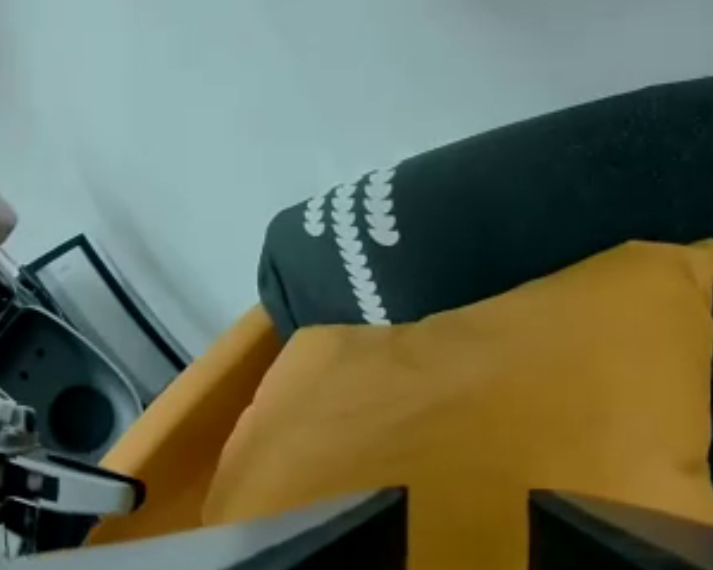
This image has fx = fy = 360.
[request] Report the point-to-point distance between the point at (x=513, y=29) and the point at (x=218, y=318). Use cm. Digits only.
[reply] 97.4
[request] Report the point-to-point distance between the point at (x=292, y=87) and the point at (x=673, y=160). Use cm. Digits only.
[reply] 46.0
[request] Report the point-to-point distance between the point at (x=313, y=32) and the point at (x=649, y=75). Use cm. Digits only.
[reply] 37.6
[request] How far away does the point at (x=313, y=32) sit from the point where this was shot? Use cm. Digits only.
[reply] 40.7
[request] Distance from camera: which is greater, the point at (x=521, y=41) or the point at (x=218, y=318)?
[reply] point at (x=218, y=318)
